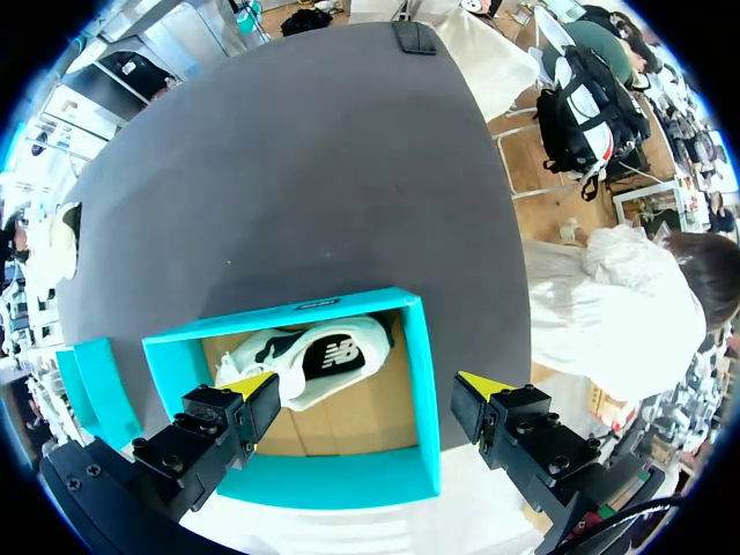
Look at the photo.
the depth at the spot at pixel 500,221 in mm?

363 mm.

please estimate depth for the spot at pixel 160,306
In mm, please.

363 mm.

What's the length of the vector from the spot at pixel 294,251 to the spot at pixel 263,201 in mm?

102 mm.

